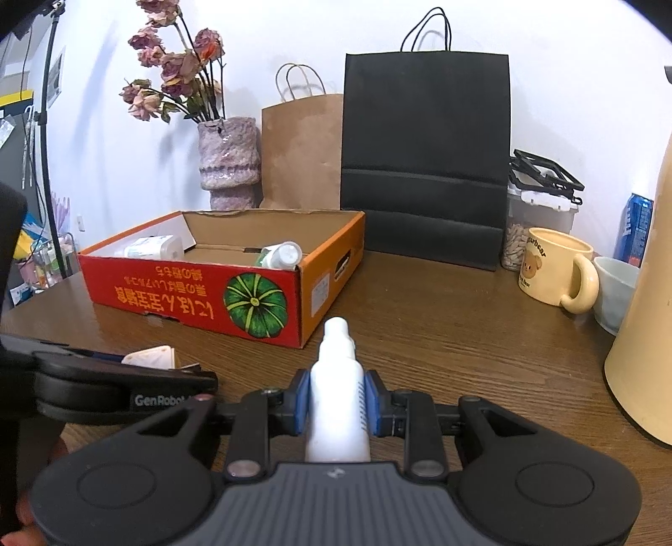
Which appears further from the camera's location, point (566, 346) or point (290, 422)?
point (566, 346)

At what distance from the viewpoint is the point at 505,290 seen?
35.9cm

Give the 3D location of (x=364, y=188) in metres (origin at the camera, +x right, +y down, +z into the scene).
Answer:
(0.042, -0.178, 0.459)

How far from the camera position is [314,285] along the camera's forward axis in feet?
0.830

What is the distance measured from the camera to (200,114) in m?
0.524

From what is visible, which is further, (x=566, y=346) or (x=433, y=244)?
(x=433, y=244)

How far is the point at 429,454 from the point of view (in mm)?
62

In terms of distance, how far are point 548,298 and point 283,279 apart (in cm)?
31.3

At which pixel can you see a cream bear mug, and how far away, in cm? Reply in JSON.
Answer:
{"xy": [555, 269], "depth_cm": 30.4}

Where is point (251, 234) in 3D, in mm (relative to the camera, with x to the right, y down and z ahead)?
(-136, -110, 476)

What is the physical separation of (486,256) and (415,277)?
123 millimetres

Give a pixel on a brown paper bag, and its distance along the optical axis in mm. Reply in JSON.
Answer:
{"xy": [300, 151], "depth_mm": 521}

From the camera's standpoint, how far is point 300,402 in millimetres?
106

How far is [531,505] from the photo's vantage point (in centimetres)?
3.9

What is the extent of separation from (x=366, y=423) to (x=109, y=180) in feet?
4.514

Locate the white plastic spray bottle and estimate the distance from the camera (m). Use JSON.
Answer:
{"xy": [336, 378], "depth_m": 0.131}

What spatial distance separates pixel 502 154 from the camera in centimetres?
34.4

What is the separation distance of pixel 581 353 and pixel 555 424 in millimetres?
113

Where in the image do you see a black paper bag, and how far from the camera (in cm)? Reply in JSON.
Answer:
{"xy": [424, 160], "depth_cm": 40.1}

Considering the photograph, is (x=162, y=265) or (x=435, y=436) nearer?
(x=435, y=436)

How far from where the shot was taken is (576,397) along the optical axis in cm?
18.6
